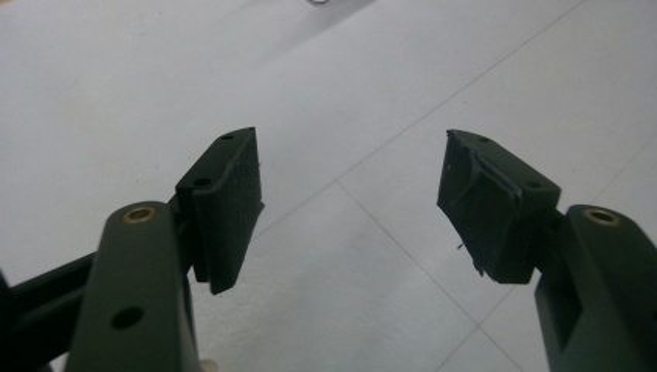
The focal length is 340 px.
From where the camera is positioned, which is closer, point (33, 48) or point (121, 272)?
point (121, 272)

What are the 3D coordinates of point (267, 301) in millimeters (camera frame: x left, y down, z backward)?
(27, 51, -149)

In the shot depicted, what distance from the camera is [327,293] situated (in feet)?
0.494

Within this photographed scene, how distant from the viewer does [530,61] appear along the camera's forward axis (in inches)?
8.46

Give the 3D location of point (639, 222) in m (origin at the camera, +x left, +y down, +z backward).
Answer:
(-0.148, 0.017, -0.159)

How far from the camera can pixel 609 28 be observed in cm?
22.7

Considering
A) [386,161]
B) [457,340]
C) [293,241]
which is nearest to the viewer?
[457,340]

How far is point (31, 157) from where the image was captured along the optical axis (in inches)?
7.49

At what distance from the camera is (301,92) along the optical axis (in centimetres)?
21.3

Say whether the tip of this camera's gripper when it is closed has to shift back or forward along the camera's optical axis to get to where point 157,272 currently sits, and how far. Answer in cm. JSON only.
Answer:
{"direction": "back", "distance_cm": 4.5}

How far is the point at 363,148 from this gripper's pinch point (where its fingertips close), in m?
0.086

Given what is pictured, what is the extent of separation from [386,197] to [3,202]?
0.657ft

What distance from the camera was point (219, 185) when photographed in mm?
80

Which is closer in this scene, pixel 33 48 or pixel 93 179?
pixel 93 179

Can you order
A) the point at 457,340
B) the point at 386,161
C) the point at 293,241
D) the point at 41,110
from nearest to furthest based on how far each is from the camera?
the point at 457,340 → the point at 293,241 → the point at 386,161 → the point at 41,110

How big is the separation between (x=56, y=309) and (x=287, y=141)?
0.462 feet

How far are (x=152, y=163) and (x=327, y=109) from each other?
4.15 inches

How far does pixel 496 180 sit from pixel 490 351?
9.0 centimetres

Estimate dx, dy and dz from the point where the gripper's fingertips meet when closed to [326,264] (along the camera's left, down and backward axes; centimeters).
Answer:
(0.6, 4.1, -5.0)

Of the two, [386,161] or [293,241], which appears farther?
[386,161]

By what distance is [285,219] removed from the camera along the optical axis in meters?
0.169

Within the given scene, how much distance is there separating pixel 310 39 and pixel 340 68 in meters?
0.037

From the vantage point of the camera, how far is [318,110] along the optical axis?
205 millimetres

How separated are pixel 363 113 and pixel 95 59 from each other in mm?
192

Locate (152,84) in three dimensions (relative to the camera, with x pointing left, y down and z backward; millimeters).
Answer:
(115, -67, -219)

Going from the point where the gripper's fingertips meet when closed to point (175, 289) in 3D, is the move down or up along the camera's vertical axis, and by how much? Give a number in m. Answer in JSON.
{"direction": "down", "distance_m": 0.023}

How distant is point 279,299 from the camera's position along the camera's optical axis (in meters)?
0.150
